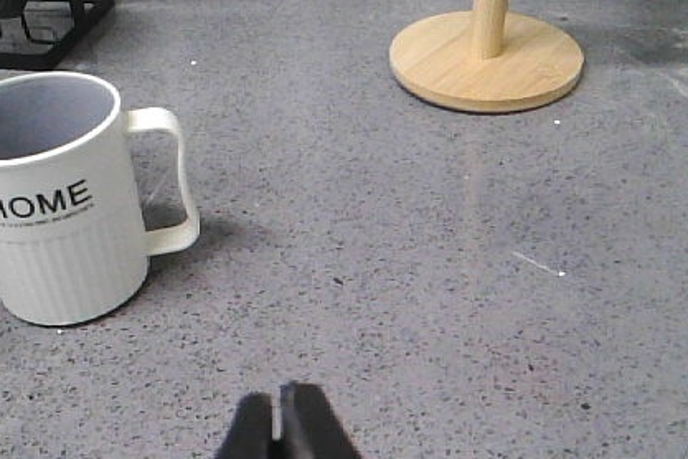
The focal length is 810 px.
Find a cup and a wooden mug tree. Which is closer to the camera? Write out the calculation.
Cup: at (61, 194), depth: about 33.9 cm
Wooden mug tree: at (487, 58), depth: about 53.9 cm
Depths: 33.9 < 53.9
Answer: cup
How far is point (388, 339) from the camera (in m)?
0.36
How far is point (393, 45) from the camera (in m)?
0.57
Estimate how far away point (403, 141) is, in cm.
49.5
